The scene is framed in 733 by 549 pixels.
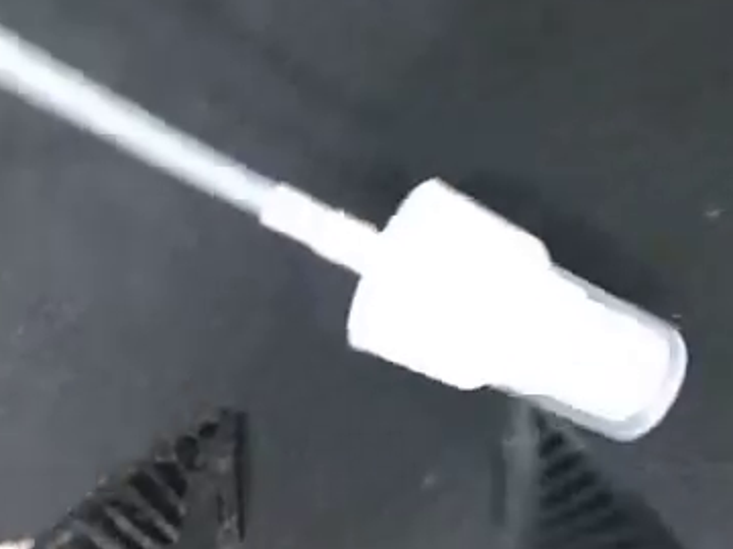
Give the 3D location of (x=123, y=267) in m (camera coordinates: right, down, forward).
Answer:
(-0.037, -0.001, 0.138)

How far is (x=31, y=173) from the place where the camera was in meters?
0.13

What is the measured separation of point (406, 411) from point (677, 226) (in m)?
0.05

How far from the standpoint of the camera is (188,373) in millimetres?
147

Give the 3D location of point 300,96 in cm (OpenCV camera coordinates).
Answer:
(-0.8, -2.3, 11.8)

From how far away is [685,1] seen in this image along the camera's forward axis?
10.6 centimetres

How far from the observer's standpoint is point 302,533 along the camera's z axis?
0.17 meters

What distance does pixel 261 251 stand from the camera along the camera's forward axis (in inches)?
5.21

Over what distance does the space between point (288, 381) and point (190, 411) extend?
0.063 feet

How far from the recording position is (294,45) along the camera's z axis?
0.12 meters

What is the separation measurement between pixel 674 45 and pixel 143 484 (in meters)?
0.08

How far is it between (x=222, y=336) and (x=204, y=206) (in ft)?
0.07

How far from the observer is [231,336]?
142 mm

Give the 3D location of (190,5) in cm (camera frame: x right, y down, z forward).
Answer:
(-2.2, -3.3, 11.4)

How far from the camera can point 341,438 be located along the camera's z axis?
0.493 ft

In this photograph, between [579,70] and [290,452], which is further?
[290,452]

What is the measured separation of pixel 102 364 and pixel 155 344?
0.037 ft

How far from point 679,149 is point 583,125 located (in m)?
0.01

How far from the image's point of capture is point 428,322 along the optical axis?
0.373 feet
